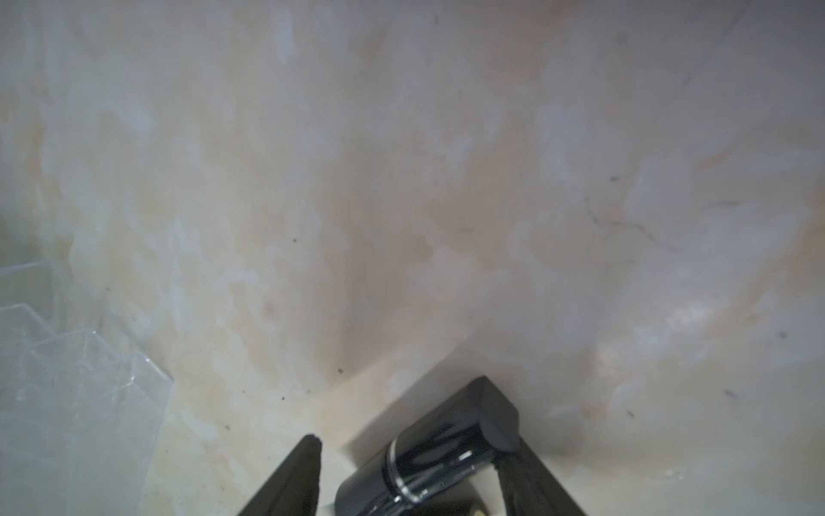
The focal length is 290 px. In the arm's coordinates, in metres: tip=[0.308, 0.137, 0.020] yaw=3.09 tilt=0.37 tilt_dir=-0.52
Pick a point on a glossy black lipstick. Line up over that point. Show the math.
Glossy black lipstick: pixel (450, 428)
Where the gripper would land: (410, 440)
Error right in the image ≈ 0.014 m
Error up in the image ≈ 0.014 m
Image right, in the arm's axes = (cos(yaw), sin(yaw)) = (cos(3.09), sin(3.09)) = (-0.999, 0.052)
Image up, in the arm's axes = (-sin(yaw), cos(yaw)) = (-0.052, -0.999)
Move = error right * image right + error up * image up = 0.014 * (-0.999, 0.052) + 0.014 * (-0.052, -0.999) = (-0.015, -0.013) m
Goal = tip + move = (0.308, 0.137) + (-0.015, -0.013) = (0.293, 0.124) m
Distance to move = sqrt((-0.015)^2 + (-0.013)^2) = 0.01985 m
Already lined up (within 0.02 m)? 0.01985 < 0.02, so yes
